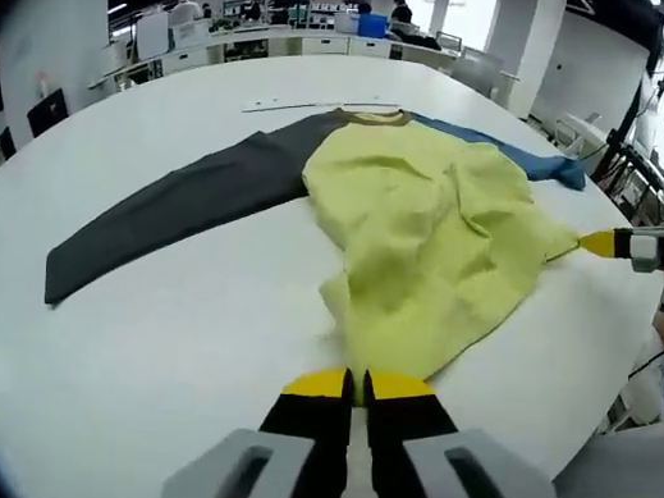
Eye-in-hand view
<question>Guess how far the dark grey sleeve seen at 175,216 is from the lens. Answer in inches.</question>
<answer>Around 8.7 in.</answer>
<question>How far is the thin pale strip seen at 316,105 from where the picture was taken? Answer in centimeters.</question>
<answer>Looks like 41.8 cm.</answer>
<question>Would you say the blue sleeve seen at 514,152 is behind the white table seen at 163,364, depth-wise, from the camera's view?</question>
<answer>yes</answer>
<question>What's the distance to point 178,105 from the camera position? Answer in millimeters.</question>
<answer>The depth is 436 mm.</answer>
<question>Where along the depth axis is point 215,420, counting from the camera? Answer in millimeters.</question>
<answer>Roughly 122 mm from the viewpoint.</answer>
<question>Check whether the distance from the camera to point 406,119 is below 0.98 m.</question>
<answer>yes</answer>
